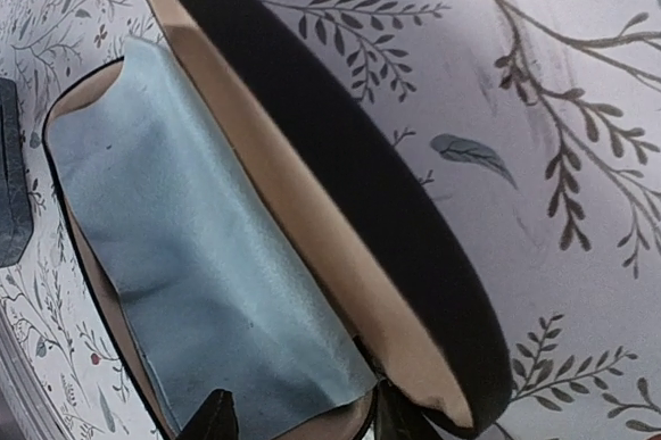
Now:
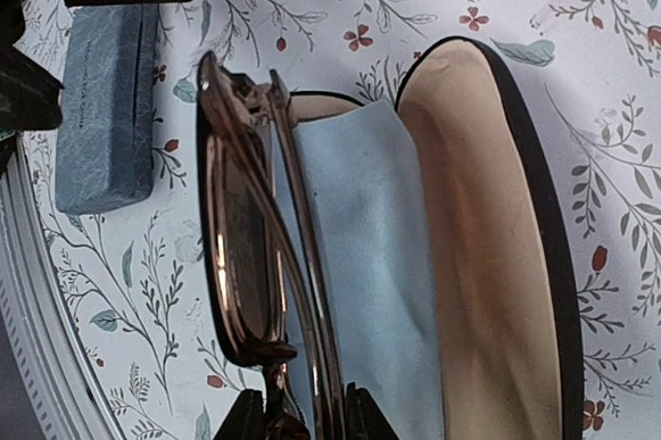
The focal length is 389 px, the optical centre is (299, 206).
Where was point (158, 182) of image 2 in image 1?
[35, 216]
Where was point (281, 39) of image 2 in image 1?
[67, 68]
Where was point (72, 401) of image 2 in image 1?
[51, 437]
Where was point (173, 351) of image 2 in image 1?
[71, 347]
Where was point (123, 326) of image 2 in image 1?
[48, 345]
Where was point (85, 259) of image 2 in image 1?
[21, 306]
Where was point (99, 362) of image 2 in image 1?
[49, 388]
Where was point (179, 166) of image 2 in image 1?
[40, 197]
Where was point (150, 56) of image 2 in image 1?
[14, 128]
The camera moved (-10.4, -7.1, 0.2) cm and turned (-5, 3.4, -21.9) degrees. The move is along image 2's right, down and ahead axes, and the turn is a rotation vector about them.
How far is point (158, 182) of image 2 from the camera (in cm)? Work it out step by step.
Match in image 1: (35, 216)
Lens distortion: too large to triangulate
Depth ≈ 21.5 cm
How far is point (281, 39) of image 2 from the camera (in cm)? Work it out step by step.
Match in image 1: (67, 68)
Lens distortion: too large to triangulate
Depth ≈ 18.9 cm
